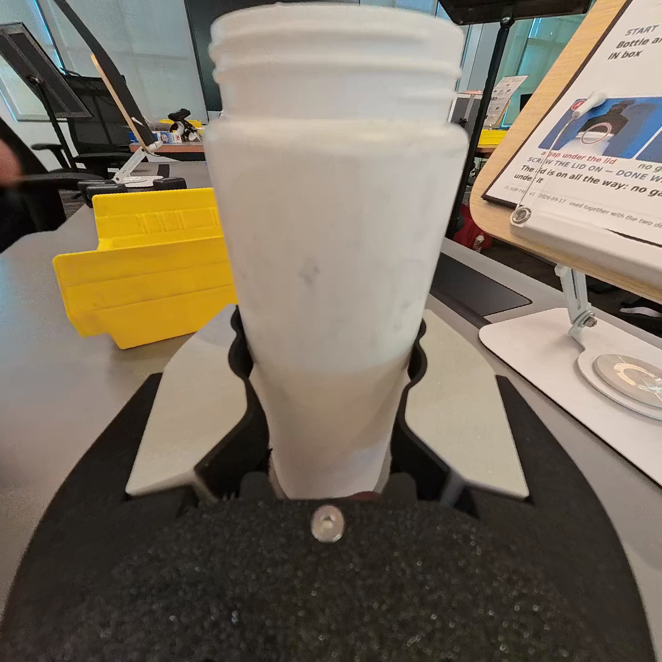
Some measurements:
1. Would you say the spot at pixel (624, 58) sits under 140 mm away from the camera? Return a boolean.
false
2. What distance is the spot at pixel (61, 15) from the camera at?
around 311.3 cm
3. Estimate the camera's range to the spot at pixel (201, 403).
around 7.6 cm
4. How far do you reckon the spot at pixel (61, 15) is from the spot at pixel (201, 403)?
around 555.1 cm
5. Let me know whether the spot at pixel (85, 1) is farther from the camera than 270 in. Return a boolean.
false
